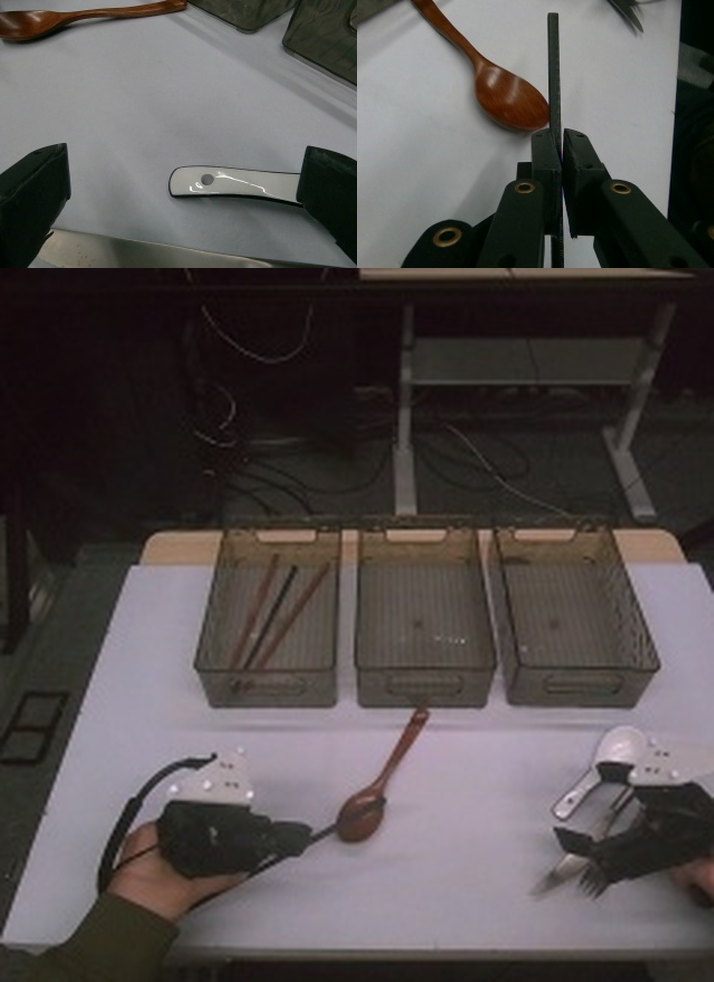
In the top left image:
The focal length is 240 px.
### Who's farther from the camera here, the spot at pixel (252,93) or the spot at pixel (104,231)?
the spot at pixel (252,93)

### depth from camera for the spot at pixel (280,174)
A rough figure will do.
121 mm

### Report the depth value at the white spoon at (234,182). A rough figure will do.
118 mm

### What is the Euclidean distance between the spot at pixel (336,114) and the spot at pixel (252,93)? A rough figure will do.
50 mm

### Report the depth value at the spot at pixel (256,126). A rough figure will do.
150 mm

